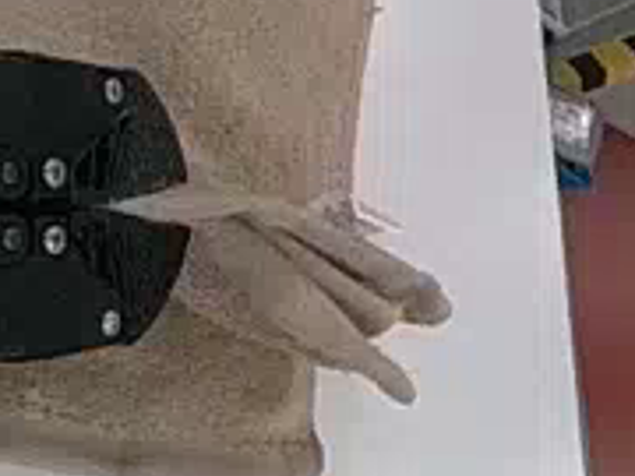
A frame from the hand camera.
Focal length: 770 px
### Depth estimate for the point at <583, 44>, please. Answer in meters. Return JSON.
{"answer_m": 2.131}

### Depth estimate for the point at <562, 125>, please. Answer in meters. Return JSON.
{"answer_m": 1.997}

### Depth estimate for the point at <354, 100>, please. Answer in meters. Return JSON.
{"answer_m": 0.332}

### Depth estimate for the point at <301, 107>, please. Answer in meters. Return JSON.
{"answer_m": 0.304}

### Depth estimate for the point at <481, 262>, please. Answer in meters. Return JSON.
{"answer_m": 0.383}

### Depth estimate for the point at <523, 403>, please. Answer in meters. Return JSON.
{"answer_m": 0.384}

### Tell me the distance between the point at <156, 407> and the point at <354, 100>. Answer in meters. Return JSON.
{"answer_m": 0.156}

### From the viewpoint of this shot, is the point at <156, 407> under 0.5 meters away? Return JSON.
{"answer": true}

